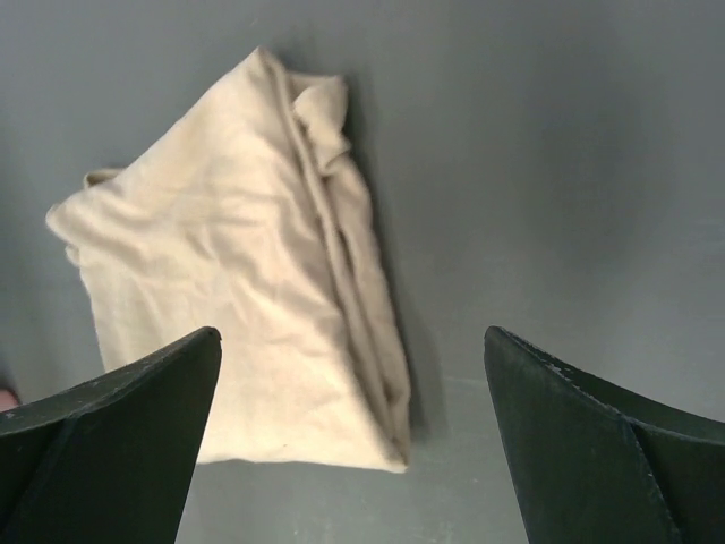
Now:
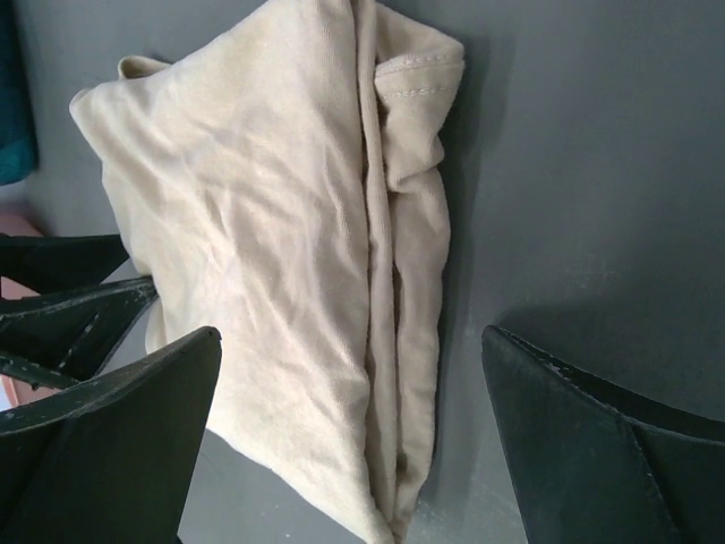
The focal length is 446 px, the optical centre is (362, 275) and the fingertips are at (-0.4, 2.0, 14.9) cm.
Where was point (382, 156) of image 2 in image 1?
[311, 156]
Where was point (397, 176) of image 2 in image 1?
[323, 163]
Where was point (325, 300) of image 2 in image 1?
[296, 263]
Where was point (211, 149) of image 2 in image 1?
[183, 202]
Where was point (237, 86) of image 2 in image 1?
[196, 151]
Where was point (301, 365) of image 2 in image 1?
[290, 333]
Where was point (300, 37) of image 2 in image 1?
[239, 98]
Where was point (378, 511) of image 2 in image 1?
[380, 427]
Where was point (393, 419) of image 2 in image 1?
[369, 346]
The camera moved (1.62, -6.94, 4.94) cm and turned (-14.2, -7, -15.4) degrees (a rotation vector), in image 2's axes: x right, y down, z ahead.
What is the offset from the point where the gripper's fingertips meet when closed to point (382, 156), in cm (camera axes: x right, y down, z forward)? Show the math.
In image 1: (311, 156)
Lens distortion: small
Without the rotation = (311, 156) rotated by (14.2, 7, 15.4) degrees = (416, 25)
Disparity in y = 25 - 156 = -131 px
Pixels from centre = 25 - 275 = -250 px
Depth = (focal length × move down - pixels from centre × move ahead) / disparity = (446 × (-6.94) - (-250) × 4.94) / (-131) = (-3095.24 - (-1235)) / (-131) = -1860.24 / (-131) = 14.2 cm
Right of the camera = (x - centre x) × depth / focal length = (382 - 362) × 14.2 / 446 = 0.6 cm
Down from the camera = (y - centre y) × depth / focal length = (156 - 275) × 14.2 / 446 = -3.8 cm
Offset = (right, down, depth) - fingertips = (0.6, -3.8, 14.2) - (-0.4, 2.0, 14.9) = (1.0, -5.8, -0.7) cm
If I closed now, would that point be between the fingertips? no
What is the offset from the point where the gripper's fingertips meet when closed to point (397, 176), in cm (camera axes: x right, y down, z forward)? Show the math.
In image 1: (323, 163)
Lens distortion: small
Without the rotation = (323, 163) rotated by (14.2, 7, 15.4) degrees = (426, 36)
Disparity in y = 36 - 176 = -140 px
Pixels from centre = 36 - 275 = -239 px
Depth = (focal length × move down - pixels from centre × move ahead) / disparity = (446 × (-6.94) - (-239) × 4.94) / (-140) = (-3095.24 - (-1180.66)) / (-140) = -1914.58 / (-140) = 13.7 cm
Right of the camera = (x - centre x) × depth / focal length = (397 - 362) × 13.7 / 446 = 1.1 cm
Down from the camera = (y - centre y) × depth / focal length = (176 - 275) × 13.7 / 446 = -3.0 cm
Offset = (right, down, depth) - fingertips = (1.1, -3.0, 13.7) - (-0.4, 2.0, 14.9) = (1.5, -5.0, -1.2) cm
If I closed now, would that point be between the fingertips? no
